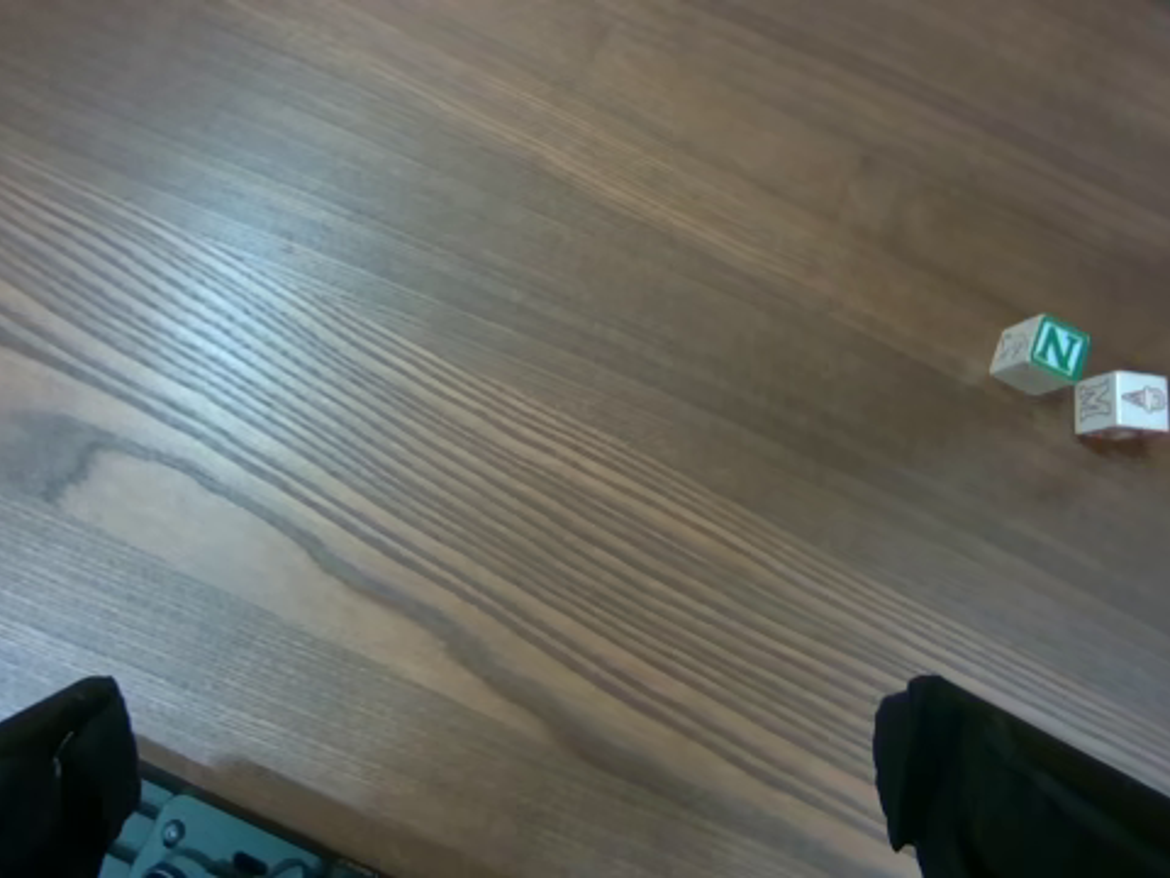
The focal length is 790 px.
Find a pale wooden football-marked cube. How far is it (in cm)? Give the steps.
Position in the image: (1039, 354)
Edge pixels: (1024, 392), (1056, 321)
Span in pixels = sqrt((1056 - 1024)^2 + (392 - 321)^2) = 78 px
Actual span ≈ 4.0 cm
Distance from the camera = focal length * actual span / span in pixels = 790 * 4.0 / 78 = 40.5 cm
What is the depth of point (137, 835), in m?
0.338
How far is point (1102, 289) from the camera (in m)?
0.454
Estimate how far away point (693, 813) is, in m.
0.382
